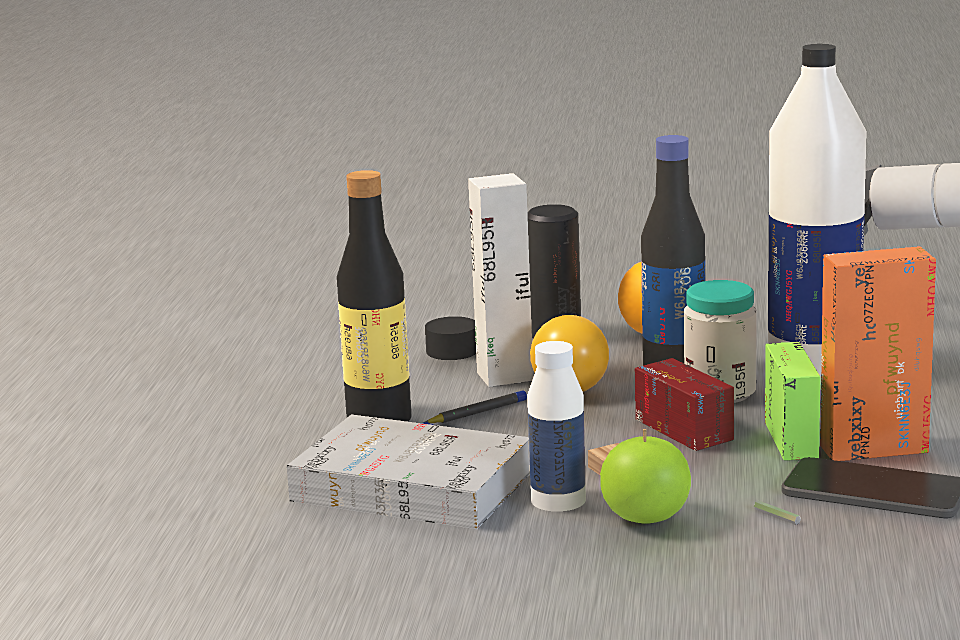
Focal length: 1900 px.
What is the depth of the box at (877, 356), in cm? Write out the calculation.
Actual size: about 17.9 cm
Edges: (876, 457), (879, 250)
Size in the image = sqrt((879 - 876)^2 + (457 - 250)^2) = 207 px
Distance = focal length * actual size / size in the image = 1900 * 17.9 / 207 = 164.3 cm
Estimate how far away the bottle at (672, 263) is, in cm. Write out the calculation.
Actual size: about 21.0 cm
Edges: (672, 135), (672, 357)
Size in the image = 357 - 135 = 222 px
Distance = focal length * actual size / size in the image = 1900 * 21.0 / 222 = 179.7 cm
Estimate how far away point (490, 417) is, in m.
1.739
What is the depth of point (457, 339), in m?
1.879
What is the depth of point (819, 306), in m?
1.756
